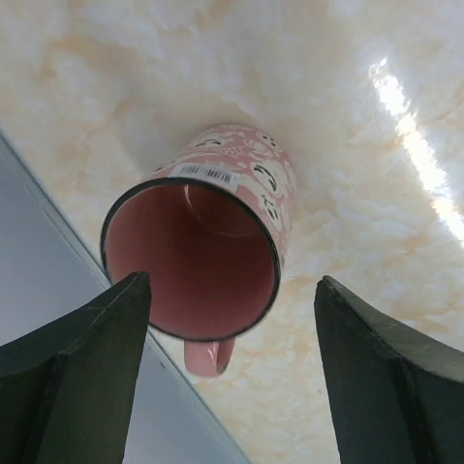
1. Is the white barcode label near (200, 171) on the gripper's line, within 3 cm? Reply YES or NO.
YES.
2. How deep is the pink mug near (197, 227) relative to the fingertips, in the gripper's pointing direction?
115 mm.
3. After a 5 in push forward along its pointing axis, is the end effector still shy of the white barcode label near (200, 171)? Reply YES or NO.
NO.
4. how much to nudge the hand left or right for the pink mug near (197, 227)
Left by 23 mm.
